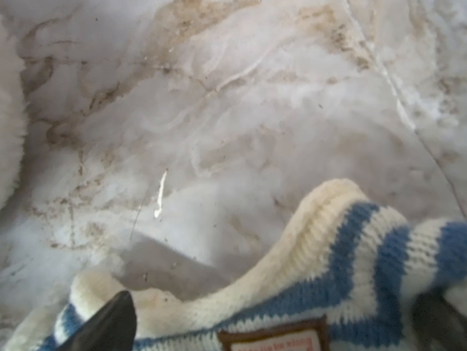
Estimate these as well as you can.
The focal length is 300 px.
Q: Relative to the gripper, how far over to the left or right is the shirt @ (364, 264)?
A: Maybe 0.028 m to the right.
